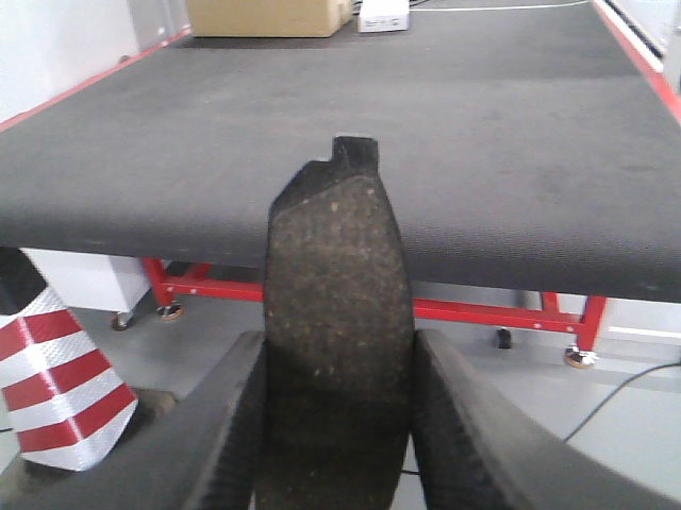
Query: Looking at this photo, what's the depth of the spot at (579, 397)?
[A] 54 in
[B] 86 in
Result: A
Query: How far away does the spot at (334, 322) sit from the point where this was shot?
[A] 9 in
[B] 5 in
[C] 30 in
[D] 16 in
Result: B
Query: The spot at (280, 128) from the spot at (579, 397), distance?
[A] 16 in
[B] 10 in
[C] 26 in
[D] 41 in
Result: D
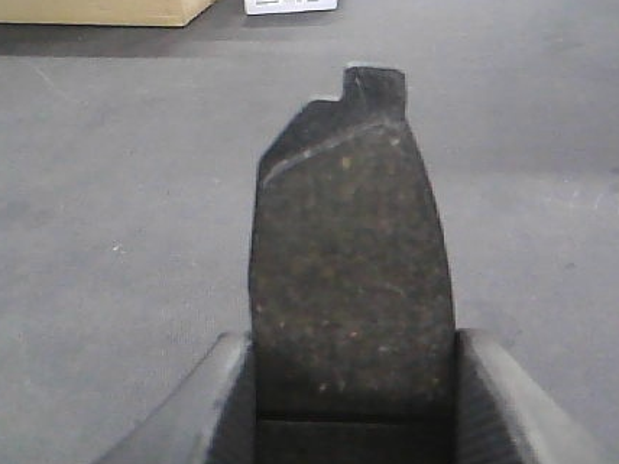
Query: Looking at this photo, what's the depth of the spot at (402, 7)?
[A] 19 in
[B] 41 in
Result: B
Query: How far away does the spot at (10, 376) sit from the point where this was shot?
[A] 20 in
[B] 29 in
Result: A
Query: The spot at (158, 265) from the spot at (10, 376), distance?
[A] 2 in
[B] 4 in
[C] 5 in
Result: C
